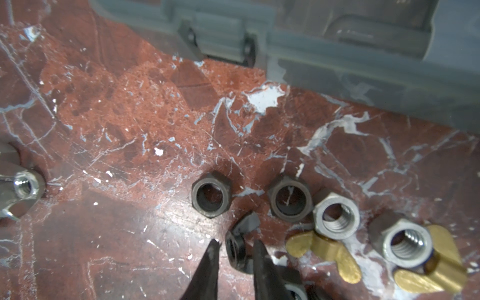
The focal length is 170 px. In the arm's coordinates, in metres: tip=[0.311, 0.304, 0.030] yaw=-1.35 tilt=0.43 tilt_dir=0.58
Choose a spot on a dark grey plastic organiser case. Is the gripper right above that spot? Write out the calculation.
Dark grey plastic organiser case: at (422, 76)
Where the gripper would land: (233, 242)
Offset right in the image: about 0.064 m
Offset up in the image: about 0.075 m
Image right, in the arm's axes = (cos(yaw), sin(yaw)) = (cos(-1.35), sin(-1.35)) = (0.219, -0.976)
Image up, in the arm's axes = (-sin(yaw), cos(yaw)) = (0.976, 0.219)
Move = offset right * image right + offset up * image up = 0.064 * (0.219, -0.976) + 0.075 * (0.976, 0.219) = (0.087, -0.046) m
New position = tip + move = (0.311, 0.304) + (0.087, -0.046) = (0.398, 0.258) m
Distance to move = sqrt(0.087^2 + (-0.046)^2) = 0.098 m
Lined up (within 0.02 m)? 0.098 >= 0.02, so no
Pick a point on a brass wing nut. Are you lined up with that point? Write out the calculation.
Brass wing nut: at (327, 248)
Where the gripper would land: (233, 242)
Offset right in the image: about 0.053 m
Offset up in the image: about -0.001 m
Image right, in the arm's axes = (cos(yaw), sin(yaw)) = (cos(-1.35), sin(-1.35)) = (0.219, -0.976)
Image up, in the arm's axes = (-sin(yaw), cos(yaw)) = (0.976, 0.219)
Move = offset right * image right + offset up * image up = 0.053 * (0.219, -0.976) + (-0.001) * (0.976, 0.219) = (0.011, -0.052) m
New position = tip + move = (0.311, 0.304) + (0.011, -0.052) = (0.322, 0.252) m
Distance to move = sqrt(0.011^2 + (-0.052)^2) = 0.053 m
Lined up (within 0.02 m)? 0.053 >= 0.02, so no
